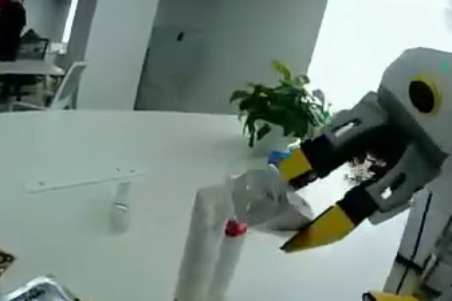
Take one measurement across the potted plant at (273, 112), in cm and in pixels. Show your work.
True size ≈ 29.6 cm
Endpoints: (246, 133), (306, 87)
Apparent size = √((306 − 246)² + (133 − 87)²) = 76 px
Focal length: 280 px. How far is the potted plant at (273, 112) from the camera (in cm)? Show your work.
Distance = focal length × true size / apparent size = 280 × 29.6 / 76 = 109.1 cm
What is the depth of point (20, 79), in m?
2.501
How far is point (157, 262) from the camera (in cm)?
39.9
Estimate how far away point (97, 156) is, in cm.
68.4
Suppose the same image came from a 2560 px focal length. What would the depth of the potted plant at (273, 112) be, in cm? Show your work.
Distance = focal length × true size / apparent size = 2560 × 29.6 / 76 = 997.1 cm
